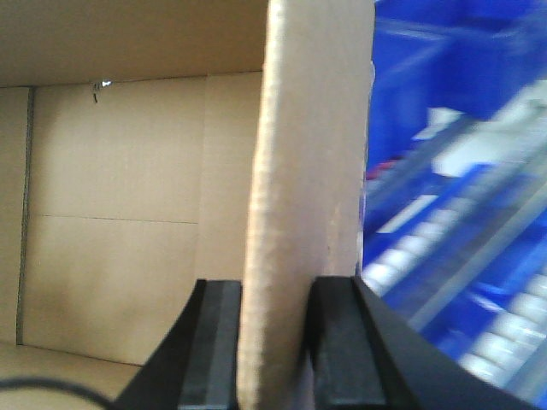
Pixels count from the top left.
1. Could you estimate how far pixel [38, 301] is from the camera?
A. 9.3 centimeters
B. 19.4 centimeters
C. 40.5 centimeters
C.
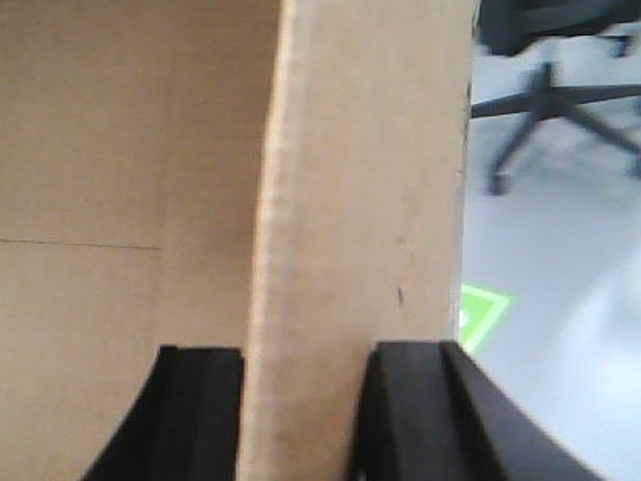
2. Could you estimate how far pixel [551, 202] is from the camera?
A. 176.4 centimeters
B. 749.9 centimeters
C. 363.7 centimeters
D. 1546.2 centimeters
A.
